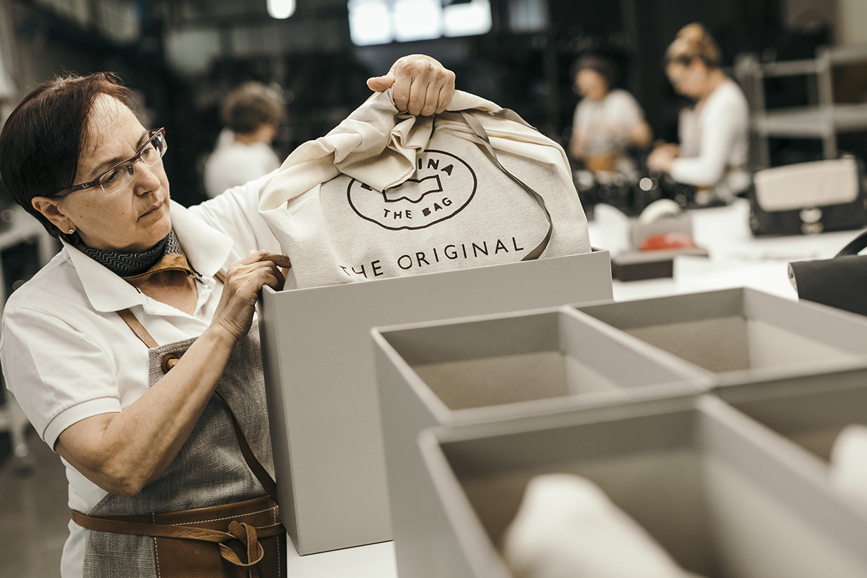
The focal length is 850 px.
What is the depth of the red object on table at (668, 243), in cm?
267.8
